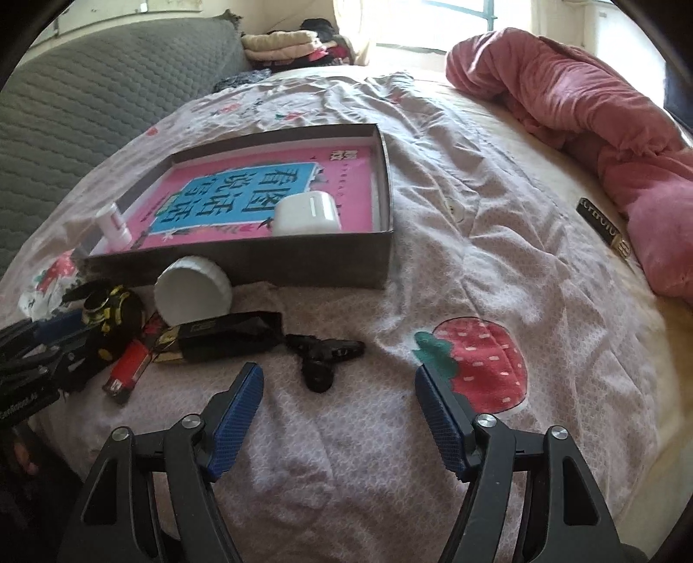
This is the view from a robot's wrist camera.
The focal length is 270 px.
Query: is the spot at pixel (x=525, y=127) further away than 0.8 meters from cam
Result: nope
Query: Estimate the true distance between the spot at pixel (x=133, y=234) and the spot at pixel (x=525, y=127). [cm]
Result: 81.4
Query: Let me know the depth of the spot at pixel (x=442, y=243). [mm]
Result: 163
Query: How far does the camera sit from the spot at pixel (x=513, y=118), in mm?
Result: 509
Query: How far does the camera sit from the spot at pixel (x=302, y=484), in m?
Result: 0.091
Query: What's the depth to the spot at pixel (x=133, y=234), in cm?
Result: 21.5
